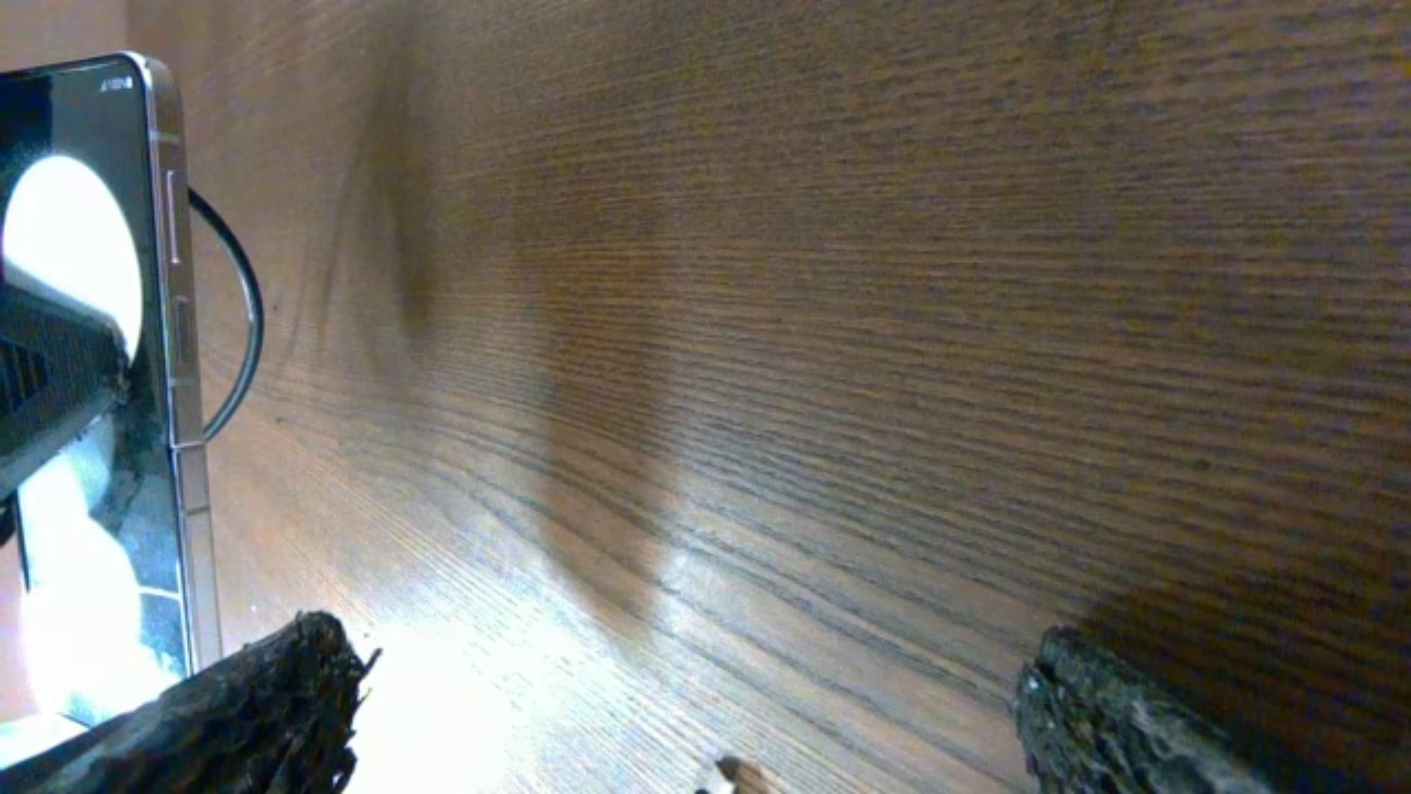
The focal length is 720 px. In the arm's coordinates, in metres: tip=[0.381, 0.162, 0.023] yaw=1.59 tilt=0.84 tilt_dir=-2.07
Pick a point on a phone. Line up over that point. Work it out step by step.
Phone: pixel (111, 508)
Where the gripper would land: (845, 595)
Offset right in the picture ≈ -0.156 m
Offset up in the picture ≈ 0.003 m
Picture right, in the arm's axes = (cos(yaw), sin(yaw)) = (cos(1.59), sin(1.59)) = (-0.019, 1.000)
Picture up, in the arm's axes = (-sin(yaw), cos(yaw)) = (-1.000, -0.019)
Move = offset right · picture right + offset up · picture up = -0.156 · (-0.019, 1.000) + 0.003 · (-1.000, -0.019) = (0.000, -0.156) m
Target = tip + move = (0.381, 0.162) + (0.000, -0.156) = (0.381, 0.006) m
Length of the move = √(0.000² + (-0.156)²) = 0.156 m
Lined up before the move (within 0.02 m)? 0.156 ≥ 0.02, so no
